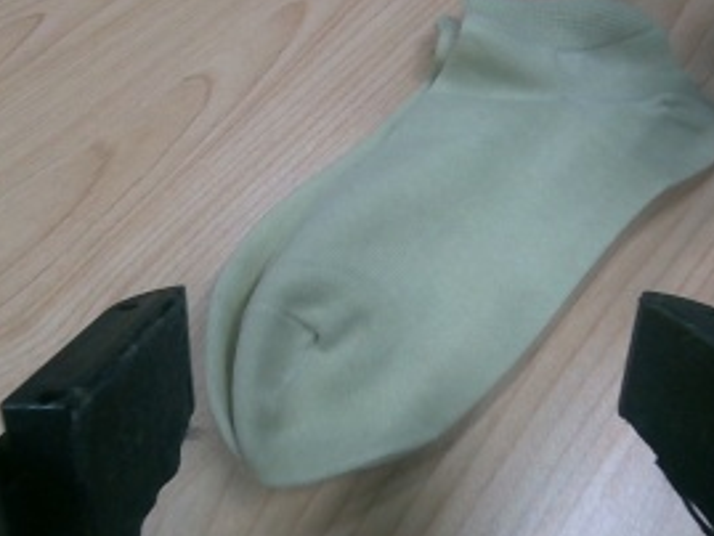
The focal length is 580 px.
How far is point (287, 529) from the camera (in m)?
0.134
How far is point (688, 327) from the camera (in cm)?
8.0
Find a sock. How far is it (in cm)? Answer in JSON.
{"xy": [396, 285], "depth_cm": 15.7}
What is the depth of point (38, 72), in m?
0.191
